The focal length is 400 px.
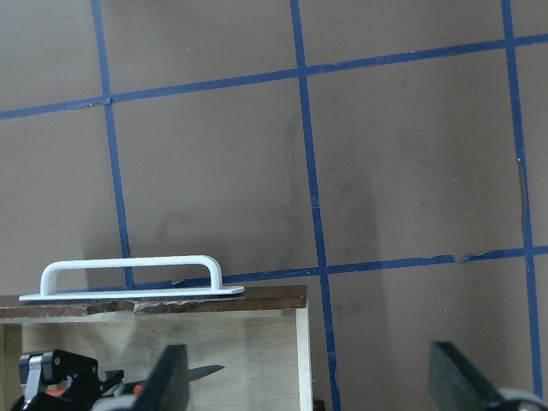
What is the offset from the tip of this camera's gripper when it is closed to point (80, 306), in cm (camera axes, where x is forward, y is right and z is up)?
(17.0, -17.6, -2.7)

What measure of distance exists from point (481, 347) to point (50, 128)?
596 millimetres

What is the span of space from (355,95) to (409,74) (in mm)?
66

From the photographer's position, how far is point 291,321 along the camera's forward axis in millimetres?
373

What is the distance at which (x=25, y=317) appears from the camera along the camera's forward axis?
0.331 meters

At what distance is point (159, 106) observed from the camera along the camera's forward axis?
489mm

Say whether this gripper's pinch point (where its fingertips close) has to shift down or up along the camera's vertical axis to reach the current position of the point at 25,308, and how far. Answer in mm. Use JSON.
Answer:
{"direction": "down", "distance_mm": 30}

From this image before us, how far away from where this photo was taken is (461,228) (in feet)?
1.524

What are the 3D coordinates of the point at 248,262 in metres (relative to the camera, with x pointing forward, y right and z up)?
(0.489, -0.037, -0.074)

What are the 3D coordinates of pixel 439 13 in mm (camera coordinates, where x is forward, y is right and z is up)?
(455, 185, 219)

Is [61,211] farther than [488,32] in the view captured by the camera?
Yes

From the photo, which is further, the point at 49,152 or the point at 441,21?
the point at 49,152

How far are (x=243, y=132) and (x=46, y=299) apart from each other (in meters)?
0.272

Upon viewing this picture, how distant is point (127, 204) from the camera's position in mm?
499

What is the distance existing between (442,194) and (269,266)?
223 millimetres

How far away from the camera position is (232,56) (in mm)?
479

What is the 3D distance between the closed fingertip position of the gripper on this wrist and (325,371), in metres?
0.363

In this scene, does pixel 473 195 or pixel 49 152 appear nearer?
pixel 473 195

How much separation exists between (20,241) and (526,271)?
0.628m

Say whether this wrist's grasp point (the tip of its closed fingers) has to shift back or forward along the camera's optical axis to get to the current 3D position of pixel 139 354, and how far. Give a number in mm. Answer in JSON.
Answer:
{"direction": "forward", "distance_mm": 229}

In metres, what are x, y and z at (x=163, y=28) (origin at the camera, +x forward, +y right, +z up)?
(0.485, -0.142, 0.214)

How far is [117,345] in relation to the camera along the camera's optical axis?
0.392 meters

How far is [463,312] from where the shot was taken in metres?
0.469

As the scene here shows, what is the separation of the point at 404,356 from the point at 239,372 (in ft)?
0.714

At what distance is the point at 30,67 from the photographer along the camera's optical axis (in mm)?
502
